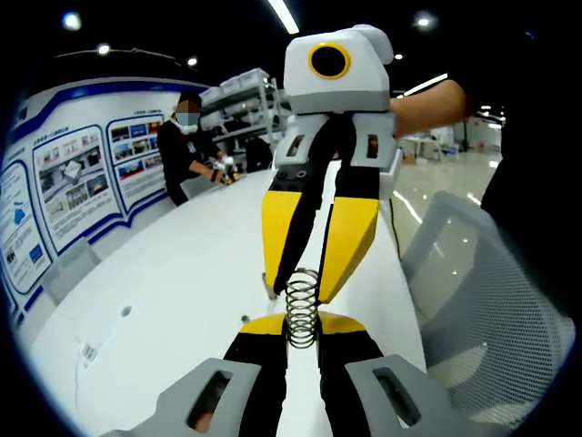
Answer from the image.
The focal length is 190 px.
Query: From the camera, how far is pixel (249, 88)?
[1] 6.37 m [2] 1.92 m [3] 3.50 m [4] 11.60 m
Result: 2
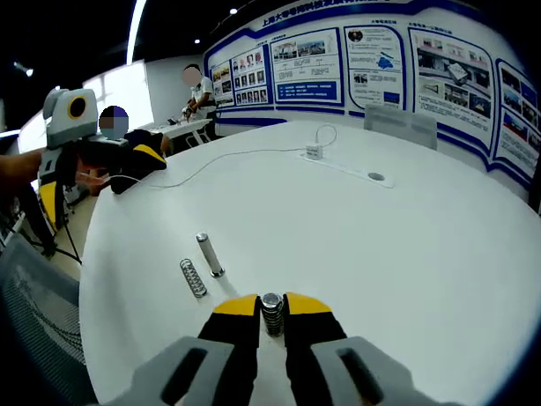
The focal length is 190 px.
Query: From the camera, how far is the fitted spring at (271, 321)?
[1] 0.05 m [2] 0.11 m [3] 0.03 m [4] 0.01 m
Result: 2
